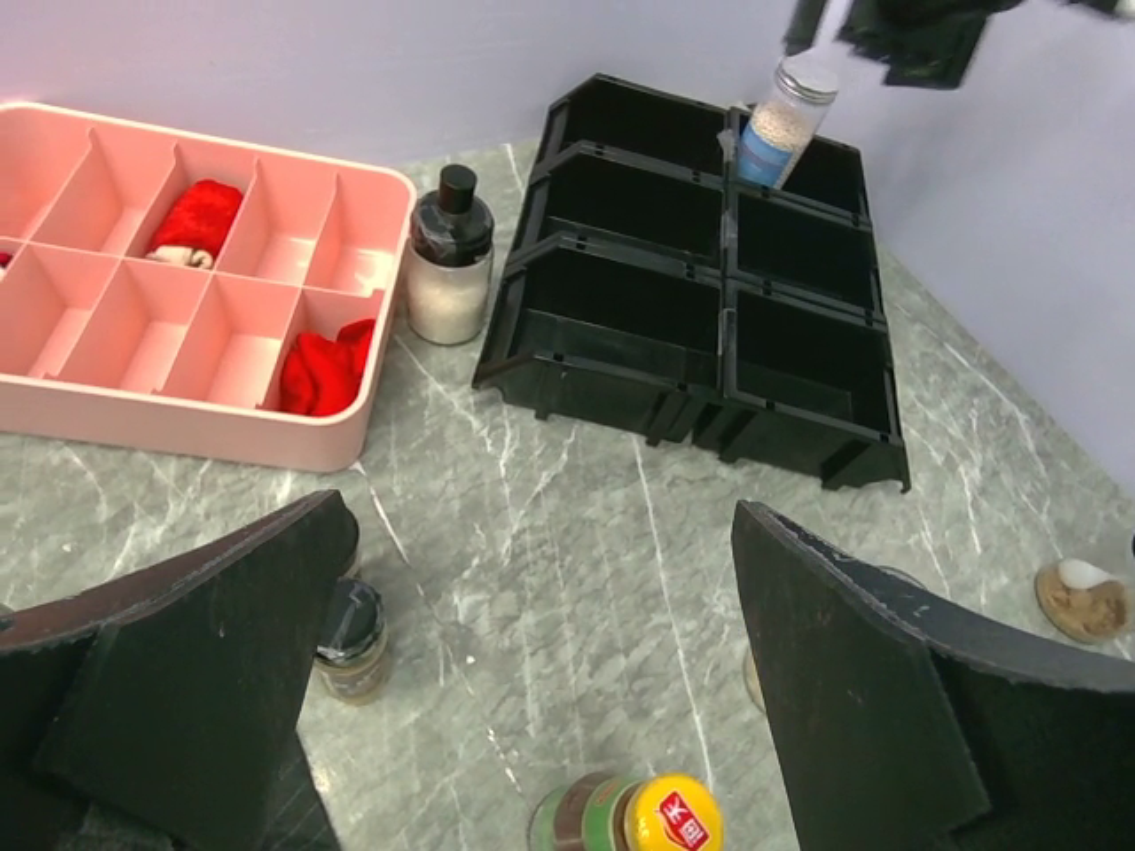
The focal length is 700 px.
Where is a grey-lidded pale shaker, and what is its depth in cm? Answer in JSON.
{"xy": [781, 121], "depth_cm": 61.3}
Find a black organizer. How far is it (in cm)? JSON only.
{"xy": [710, 320], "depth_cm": 56.6}
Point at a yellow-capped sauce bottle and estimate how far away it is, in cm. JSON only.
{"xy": [648, 818], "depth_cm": 23.7}
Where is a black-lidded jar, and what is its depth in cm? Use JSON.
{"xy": [350, 640], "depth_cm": 32.7}
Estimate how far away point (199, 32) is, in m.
0.508
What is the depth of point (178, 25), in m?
0.499
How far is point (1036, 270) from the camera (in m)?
0.646
